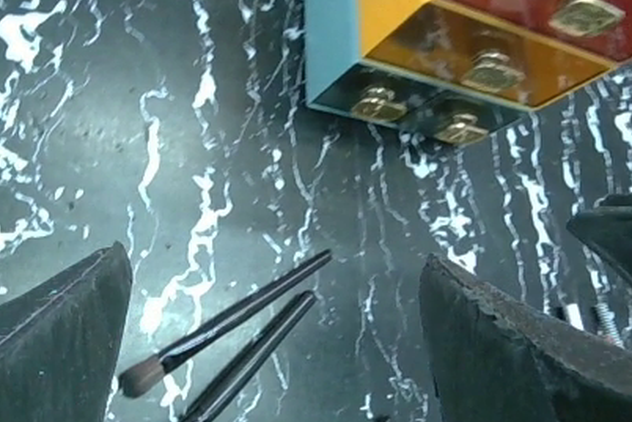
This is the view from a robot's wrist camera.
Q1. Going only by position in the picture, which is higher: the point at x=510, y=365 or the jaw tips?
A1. the jaw tips

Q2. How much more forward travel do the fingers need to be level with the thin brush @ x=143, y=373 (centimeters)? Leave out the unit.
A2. 6

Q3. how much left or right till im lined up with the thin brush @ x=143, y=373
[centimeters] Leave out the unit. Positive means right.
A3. -7

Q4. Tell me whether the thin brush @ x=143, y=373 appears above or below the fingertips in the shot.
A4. below

